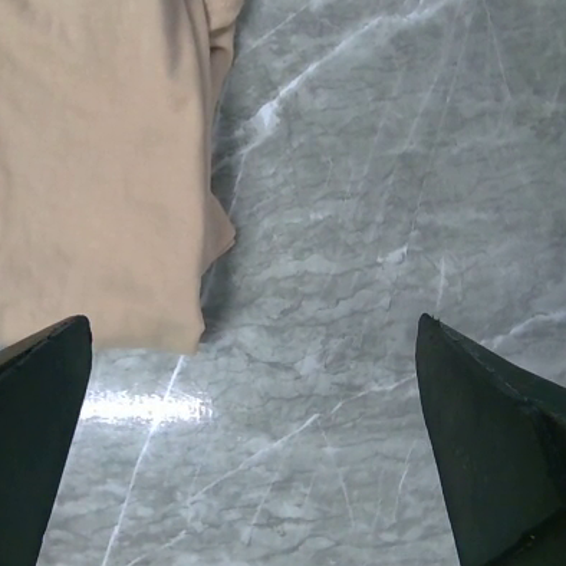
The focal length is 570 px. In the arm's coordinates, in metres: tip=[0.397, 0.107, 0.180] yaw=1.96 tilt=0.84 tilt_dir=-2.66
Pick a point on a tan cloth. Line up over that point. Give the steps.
Tan cloth: pixel (7, 98)
Where the gripper would land: (292, 281)
Offset right in the picture ≈ -0.151 m
Offset up in the picture ≈ 0.099 m
Picture right, in the arm's axes = (cos(yaw), sin(yaw)) = (cos(1.96), sin(1.96)) = (-0.379, 0.925)
Picture up, in the arm's axes = (-sin(yaw), cos(yaw)) = (-0.925, -0.379)
Move = offset right × picture right + offset up × picture up = -0.151 × (-0.379, 0.925) + 0.099 × (-0.925, -0.379) = (-0.034, -0.177) m
New position = tip + move = (0.397, 0.107) + (-0.034, -0.177) = (0.363, -0.070) m
Length of the move = √((-0.034)² + (-0.177)²) = 0.180 m
Lined up before moving (within 0.02 m)? 0.180 ≥ 0.02, so no
